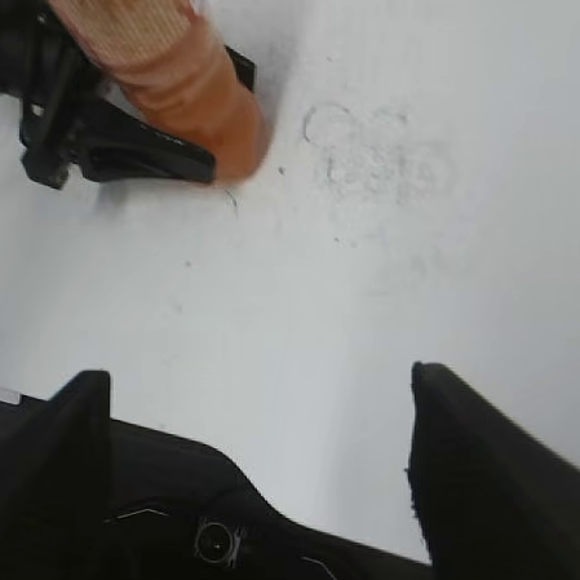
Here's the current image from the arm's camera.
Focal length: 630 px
Prompt: Give the fingertip-relative position of the bottle, gripper frame. I need it in centimetres. Answer in JSON. Count right and down and forward as positive.
Response: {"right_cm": -3.9, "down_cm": -5.3, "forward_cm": 18.9}

